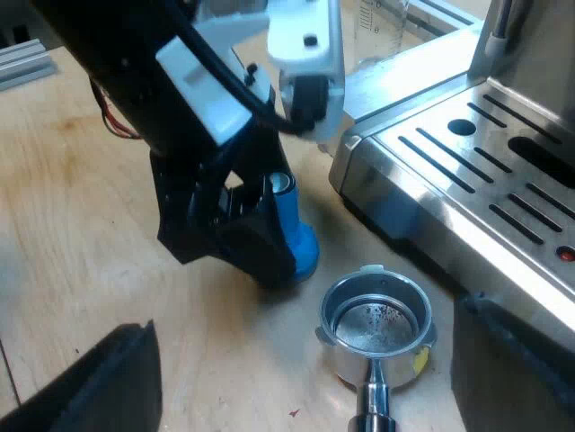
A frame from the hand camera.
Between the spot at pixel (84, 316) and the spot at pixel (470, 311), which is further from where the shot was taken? the spot at pixel (84, 316)
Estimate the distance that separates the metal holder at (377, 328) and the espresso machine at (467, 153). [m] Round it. 0.13 m
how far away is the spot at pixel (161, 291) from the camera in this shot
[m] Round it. 0.36 m
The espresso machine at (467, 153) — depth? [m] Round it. 0.35 m
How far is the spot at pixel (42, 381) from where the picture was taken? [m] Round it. 0.32 m
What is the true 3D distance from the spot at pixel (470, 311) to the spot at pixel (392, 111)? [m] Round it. 0.31 m
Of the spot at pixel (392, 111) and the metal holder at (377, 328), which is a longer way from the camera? the spot at pixel (392, 111)
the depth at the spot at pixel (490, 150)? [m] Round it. 0.35 m
